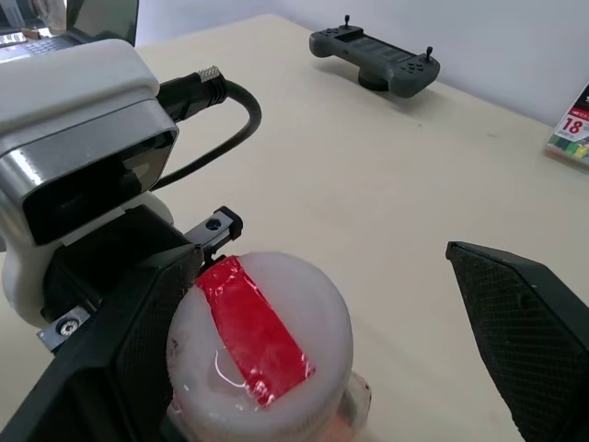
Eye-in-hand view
Question: What's the distance from my viewpoint to the point at x=31, y=147 (meters)? Roughly is fine.
Answer: 0.08 m

Question: How far off is the point at x=206, y=315 from whoever took this picture (meters)? Roughly is fine.
Answer: 0.08 m

Question: How far into the scene is the cap @ x=260, y=354, counting from the camera (meters)? Roughly is fine.
Answer: 0.08 m

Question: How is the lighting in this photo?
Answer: Fairly bright, soft indoor light

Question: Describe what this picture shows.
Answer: A robot gripper with black textured fingers is beside a white-capped container with red tape on top, on a pale table with a dark controller-like device, a colourful package and part of a laptop in the background.

Question: Compare the point at x=16, y=288 with the point at x=77, y=106: which one is closer to the camera?
Answer: the point at x=77, y=106

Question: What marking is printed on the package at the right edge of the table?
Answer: It has the number 18 printed in white on a red area.

